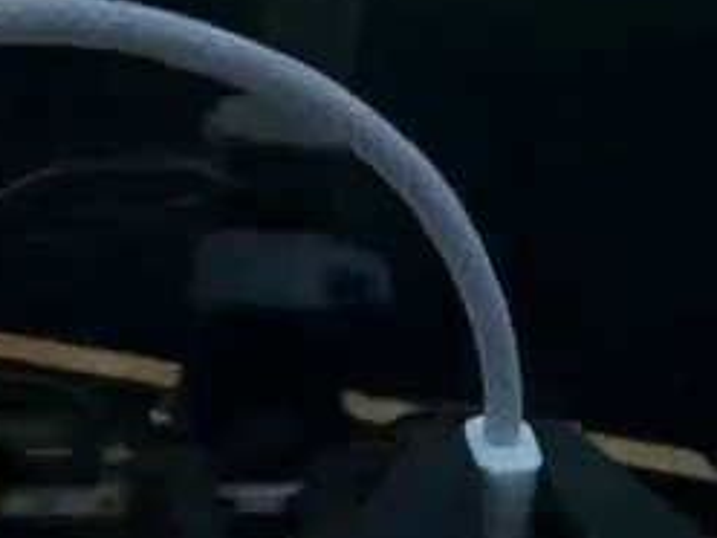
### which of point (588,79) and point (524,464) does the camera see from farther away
Point (588,79).

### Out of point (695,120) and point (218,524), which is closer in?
Point (218,524).

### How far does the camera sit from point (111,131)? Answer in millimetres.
1090 millimetres.

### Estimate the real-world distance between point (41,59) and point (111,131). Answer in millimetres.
116 millimetres.

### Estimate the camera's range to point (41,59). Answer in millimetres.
1097 millimetres.

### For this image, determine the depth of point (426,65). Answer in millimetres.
1059 millimetres.

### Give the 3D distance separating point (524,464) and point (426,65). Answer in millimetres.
1001 millimetres.

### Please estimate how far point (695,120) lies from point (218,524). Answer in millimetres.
872 millimetres.

